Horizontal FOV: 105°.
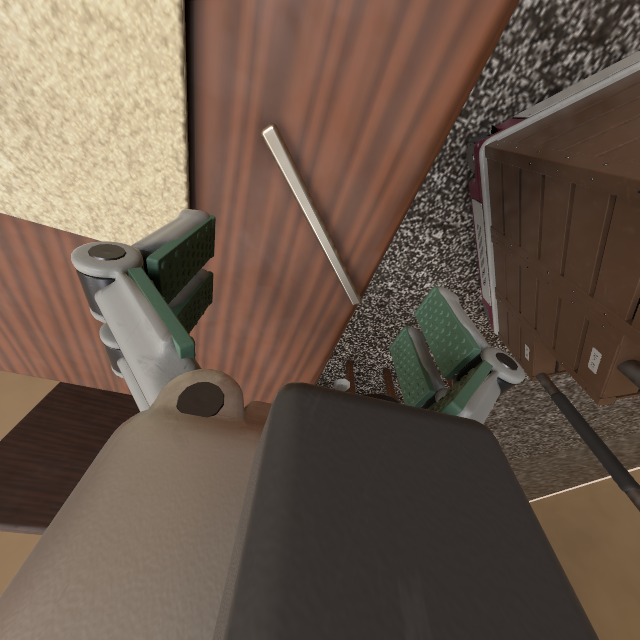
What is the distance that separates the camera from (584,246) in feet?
1.456

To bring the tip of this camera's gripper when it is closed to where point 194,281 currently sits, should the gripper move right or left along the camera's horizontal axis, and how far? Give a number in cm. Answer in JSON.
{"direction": "left", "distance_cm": 5.9}

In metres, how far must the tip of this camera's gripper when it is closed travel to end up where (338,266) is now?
0.079

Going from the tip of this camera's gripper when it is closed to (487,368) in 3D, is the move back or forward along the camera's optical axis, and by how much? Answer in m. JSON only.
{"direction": "back", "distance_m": 0.048}

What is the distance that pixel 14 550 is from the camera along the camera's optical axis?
3.281 ft

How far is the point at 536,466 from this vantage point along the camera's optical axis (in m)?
2.343

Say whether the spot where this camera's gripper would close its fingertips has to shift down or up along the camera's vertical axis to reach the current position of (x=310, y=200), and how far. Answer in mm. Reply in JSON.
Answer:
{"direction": "up", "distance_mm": 71}

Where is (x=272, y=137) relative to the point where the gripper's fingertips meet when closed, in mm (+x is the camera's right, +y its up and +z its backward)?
(-28, 98, -16)

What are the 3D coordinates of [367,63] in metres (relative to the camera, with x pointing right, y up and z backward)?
(0.026, 0.142, -0.135)

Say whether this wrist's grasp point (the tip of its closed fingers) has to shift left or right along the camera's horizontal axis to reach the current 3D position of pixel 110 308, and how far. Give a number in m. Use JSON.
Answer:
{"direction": "left", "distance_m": 0.054}

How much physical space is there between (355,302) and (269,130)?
14.3 centimetres

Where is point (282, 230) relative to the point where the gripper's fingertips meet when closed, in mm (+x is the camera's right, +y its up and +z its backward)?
(-29, 57, -61)

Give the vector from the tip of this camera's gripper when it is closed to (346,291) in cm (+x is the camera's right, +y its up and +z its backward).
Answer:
(2.5, 1.1, -8.7)

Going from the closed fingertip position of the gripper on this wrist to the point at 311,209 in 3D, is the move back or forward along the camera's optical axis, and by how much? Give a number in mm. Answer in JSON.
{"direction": "forward", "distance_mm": 43}

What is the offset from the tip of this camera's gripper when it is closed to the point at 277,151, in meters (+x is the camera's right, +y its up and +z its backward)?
(-0.026, 0.093, -0.021)

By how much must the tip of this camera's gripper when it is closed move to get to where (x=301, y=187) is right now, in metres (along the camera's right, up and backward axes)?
(-0.012, 0.077, -0.034)

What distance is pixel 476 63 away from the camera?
0.135 m

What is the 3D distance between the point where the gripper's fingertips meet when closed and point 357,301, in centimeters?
10.1
